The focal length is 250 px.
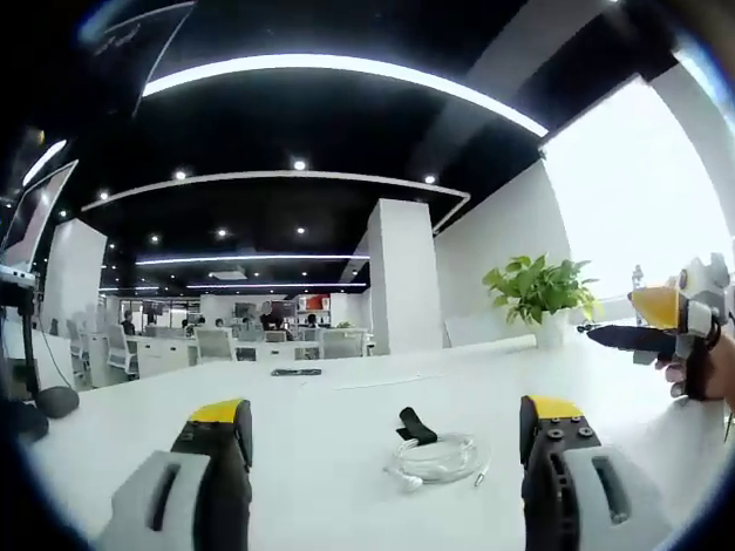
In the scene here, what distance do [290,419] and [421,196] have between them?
3.592 m

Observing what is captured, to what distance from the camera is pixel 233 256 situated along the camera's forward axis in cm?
479.7

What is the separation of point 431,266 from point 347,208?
63.91 inches

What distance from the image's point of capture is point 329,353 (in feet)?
7.221

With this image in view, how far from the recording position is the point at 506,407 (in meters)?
0.260

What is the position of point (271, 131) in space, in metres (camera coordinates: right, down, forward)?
(-1.019, -1.511, 2.139)

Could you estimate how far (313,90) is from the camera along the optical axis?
5.631 ft

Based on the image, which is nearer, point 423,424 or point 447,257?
point 423,424

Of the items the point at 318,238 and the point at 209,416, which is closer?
the point at 209,416

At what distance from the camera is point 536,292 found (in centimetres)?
68.5

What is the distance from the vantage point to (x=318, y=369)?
0.702 metres

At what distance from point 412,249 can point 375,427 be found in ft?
9.641

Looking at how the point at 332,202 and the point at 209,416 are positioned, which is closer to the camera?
the point at 209,416

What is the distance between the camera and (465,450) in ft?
0.566

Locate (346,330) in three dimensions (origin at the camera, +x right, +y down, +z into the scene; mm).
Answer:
(-198, 505, 2261)

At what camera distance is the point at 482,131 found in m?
2.112

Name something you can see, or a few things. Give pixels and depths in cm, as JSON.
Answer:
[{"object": "Velcro strap", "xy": [415, 426], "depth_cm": 24.1}, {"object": "white tabletop", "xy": [347, 484], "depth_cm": 13.9}, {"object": "potted plant", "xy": [539, 294], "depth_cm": 67.8}]

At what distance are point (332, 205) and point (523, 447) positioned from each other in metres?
3.849
